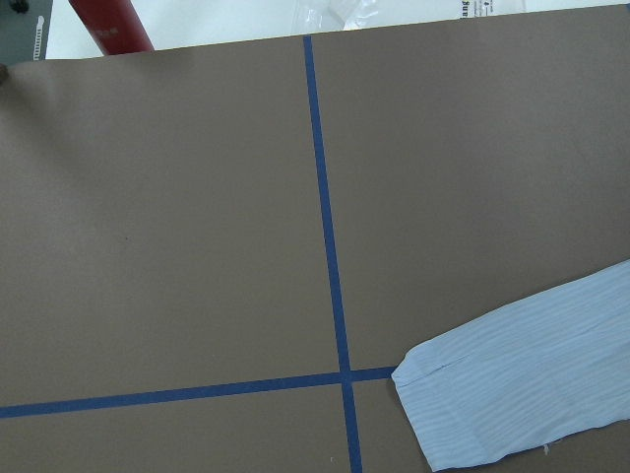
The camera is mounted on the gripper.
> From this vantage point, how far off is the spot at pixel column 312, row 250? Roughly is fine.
It's roughly 46 centimeters from the lens.
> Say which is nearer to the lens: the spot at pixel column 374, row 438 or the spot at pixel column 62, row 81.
The spot at pixel column 374, row 438 is closest.
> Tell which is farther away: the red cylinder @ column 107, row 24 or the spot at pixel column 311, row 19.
The spot at pixel column 311, row 19 is deeper.
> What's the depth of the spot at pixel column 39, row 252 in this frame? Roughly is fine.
It's about 47 centimeters away.
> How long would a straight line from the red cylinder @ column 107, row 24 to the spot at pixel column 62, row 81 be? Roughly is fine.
Somewhere around 9 centimeters.
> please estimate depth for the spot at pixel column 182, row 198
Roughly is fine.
Close to 49 centimeters.
